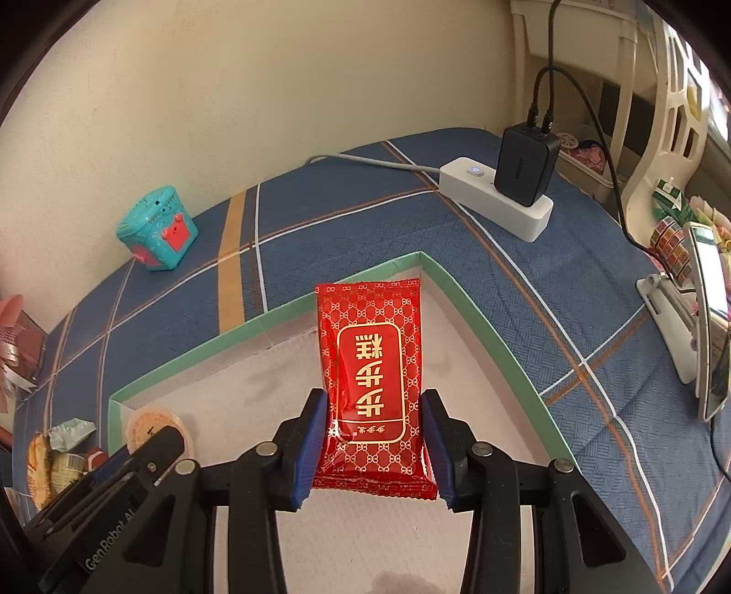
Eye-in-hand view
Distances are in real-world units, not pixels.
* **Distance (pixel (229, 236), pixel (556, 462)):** 337 mm
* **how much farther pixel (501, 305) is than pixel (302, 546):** 68 mm
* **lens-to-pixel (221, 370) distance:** 190 mm
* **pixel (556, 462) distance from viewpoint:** 66 mm
